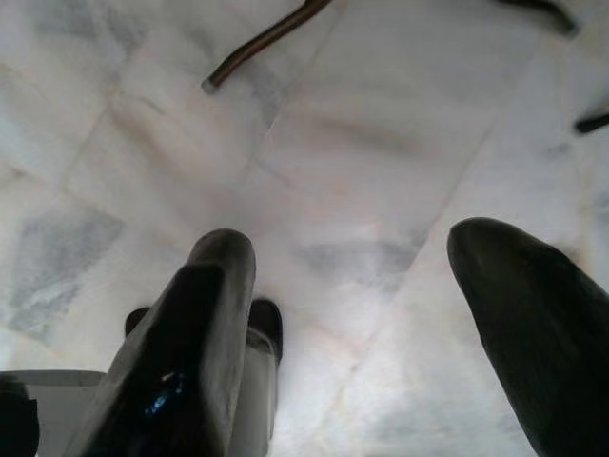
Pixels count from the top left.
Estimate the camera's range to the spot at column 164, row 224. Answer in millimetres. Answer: 628 mm from the camera.
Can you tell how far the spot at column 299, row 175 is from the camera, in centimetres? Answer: Around 62.8 cm.
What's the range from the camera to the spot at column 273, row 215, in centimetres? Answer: The depth is 62.4 cm.
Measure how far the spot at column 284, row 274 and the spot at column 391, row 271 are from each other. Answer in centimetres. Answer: 16.9 cm
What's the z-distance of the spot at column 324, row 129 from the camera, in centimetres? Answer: Approximately 63.4 cm.
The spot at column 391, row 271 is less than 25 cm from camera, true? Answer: No.
